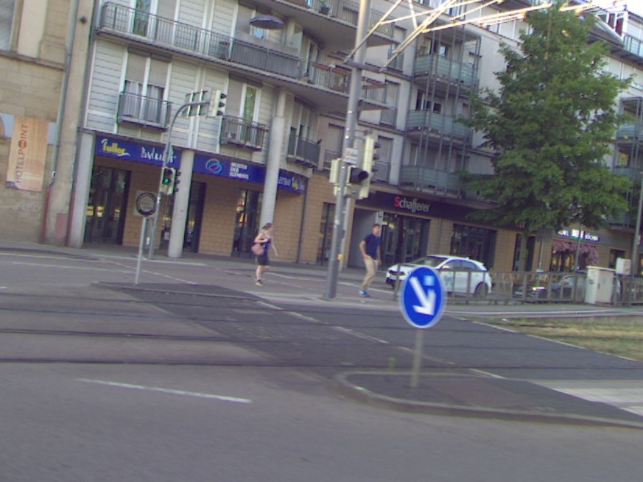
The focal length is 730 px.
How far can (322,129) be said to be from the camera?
34.7 meters

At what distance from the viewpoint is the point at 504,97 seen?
118 ft

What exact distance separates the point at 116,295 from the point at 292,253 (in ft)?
70.6

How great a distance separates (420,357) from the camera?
1031 centimetres

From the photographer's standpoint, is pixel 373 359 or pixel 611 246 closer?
pixel 373 359

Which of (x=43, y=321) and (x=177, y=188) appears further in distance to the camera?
(x=177, y=188)

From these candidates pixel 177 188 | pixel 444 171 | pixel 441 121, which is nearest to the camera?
pixel 177 188

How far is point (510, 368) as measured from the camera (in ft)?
33.9

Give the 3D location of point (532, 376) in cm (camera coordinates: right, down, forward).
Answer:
(282, 174, 977)

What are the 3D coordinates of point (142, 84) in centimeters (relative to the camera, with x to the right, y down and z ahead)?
(-629, -530, 2535)

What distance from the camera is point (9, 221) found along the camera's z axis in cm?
2301

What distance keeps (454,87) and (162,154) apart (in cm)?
1746

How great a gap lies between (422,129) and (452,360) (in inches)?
1075

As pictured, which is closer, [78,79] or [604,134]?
[78,79]

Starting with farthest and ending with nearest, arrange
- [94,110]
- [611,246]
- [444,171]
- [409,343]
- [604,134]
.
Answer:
[611,246], [444,171], [604,134], [94,110], [409,343]

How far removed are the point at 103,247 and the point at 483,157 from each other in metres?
22.6

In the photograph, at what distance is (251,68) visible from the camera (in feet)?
89.0

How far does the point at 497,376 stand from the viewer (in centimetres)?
947

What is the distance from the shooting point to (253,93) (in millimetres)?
28625

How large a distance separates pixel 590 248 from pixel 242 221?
2546 cm

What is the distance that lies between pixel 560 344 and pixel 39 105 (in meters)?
17.5

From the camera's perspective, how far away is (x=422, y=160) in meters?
38.9

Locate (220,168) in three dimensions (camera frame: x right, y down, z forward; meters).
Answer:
(-3.85, -2.69, 27.73)
